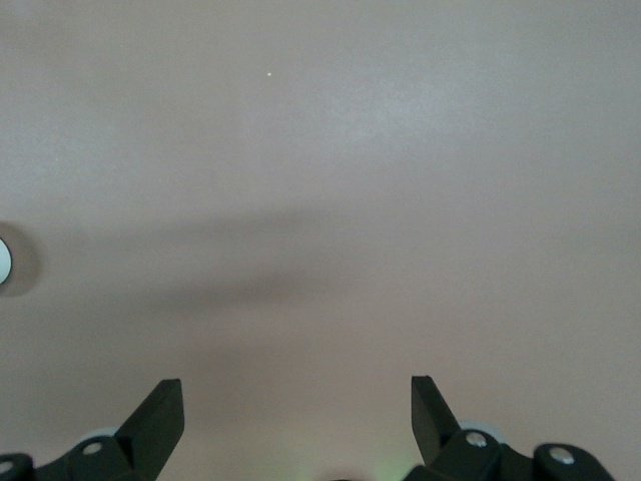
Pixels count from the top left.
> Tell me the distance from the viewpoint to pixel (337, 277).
0.602 metres
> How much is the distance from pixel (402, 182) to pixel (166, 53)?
0.381 metres
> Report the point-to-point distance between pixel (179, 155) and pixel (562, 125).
0.555 metres
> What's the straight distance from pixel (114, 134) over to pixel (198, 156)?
0.127 metres
